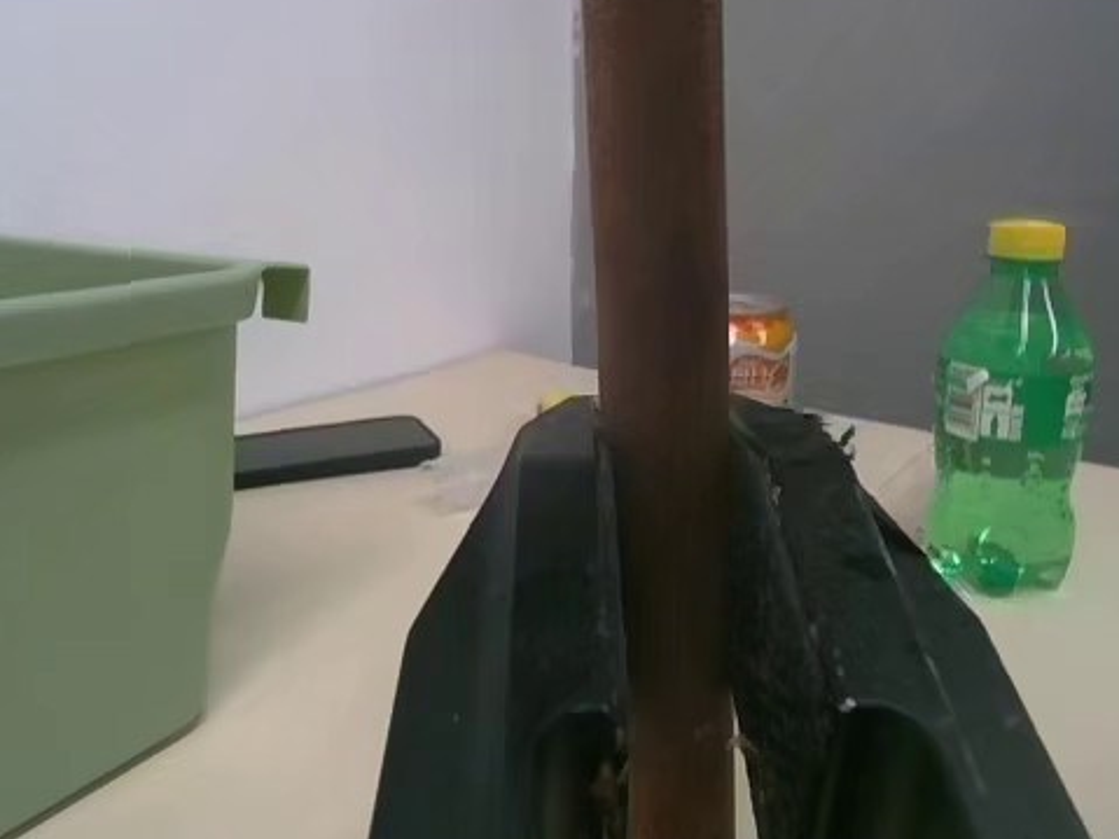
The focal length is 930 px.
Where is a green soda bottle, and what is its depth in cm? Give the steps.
Location: (1017, 351)
Edge pixels: (1003, 595), (1021, 221)
Apparent size = √((1021 − 1003)² + (595 − 221)²) = 374 px
Physical size ≈ 15.8 cm
Distance from the camera = focal length × physical size / apparent size = 930 × 15.8 / 374 = 39.3 cm
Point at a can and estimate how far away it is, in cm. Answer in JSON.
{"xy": [762, 333], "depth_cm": 44.7}
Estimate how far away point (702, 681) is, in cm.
8.5
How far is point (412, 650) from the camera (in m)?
0.065
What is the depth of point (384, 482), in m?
0.518
